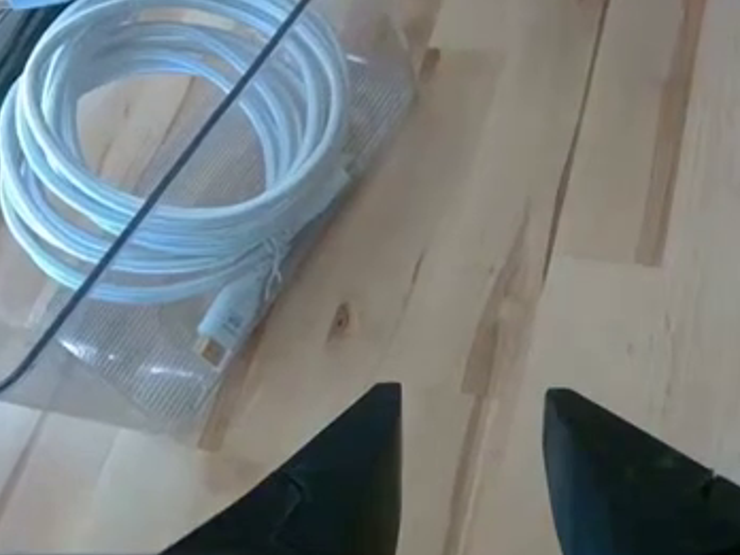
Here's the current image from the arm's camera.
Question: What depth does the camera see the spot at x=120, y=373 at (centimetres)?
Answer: 33.4 cm

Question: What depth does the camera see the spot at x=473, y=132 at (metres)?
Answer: 0.323 m

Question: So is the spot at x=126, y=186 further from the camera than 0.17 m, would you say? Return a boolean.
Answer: True

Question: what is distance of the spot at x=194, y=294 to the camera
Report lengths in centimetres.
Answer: 31.3 cm

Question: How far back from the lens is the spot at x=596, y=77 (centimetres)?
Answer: 31.2 cm

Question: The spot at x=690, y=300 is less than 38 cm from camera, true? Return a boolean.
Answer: True

